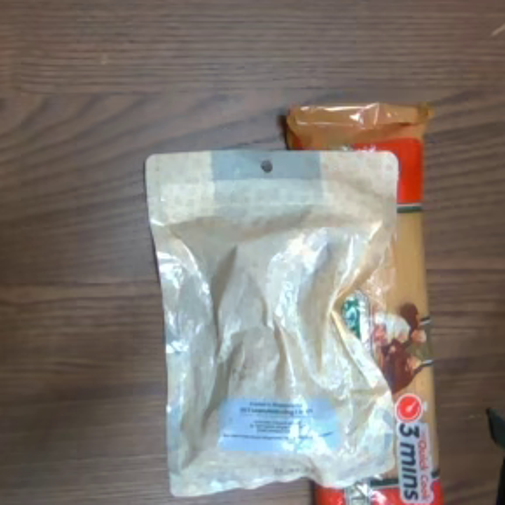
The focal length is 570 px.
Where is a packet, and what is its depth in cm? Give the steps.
Pixel: (271, 221)
Endpoints: (270, 153), (289, 479)
Apparent size = √((289 - 270)² + (479 - 153)²) = 327 px
Physical size ≈ 21.9 cm
Distance = focal length · physical size / apparent size = 570 · 21.9 / 327 = 38.2 cm
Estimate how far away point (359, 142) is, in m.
0.373
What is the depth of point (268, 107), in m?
0.390
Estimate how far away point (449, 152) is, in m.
0.407
